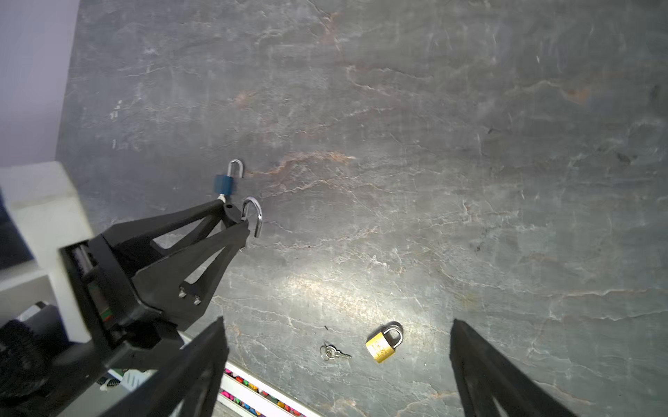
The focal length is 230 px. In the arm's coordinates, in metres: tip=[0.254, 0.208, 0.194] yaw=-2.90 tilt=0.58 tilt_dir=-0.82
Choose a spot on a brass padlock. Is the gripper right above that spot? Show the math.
Brass padlock: pixel (381, 351)
Spot straight below the gripper: (383, 251)
Gap right in the image ≈ -0.004 m
Gap up in the image ≈ -0.102 m
Image right, in the arm's axes = (cos(yaw), sin(yaw)) = (cos(-2.90), sin(-2.90)) = (-0.971, -0.239)
Image up, in the arm's axes = (-sin(yaw), cos(yaw)) = (0.239, -0.971)
Move = gap right × image right + gap up × image up = -0.004 × (-0.971, -0.239) + (-0.102) × (0.239, -0.971) = (-0.020, 0.100) m
New position = tip + move = (0.254, 0.208) + (-0.020, 0.100) = (0.234, 0.308) m
Distance to move = √((-0.020)² + 0.100²) = 0.102 m
Lined up (within 0.02 m)? 0.102 ≥ 0.02, so no
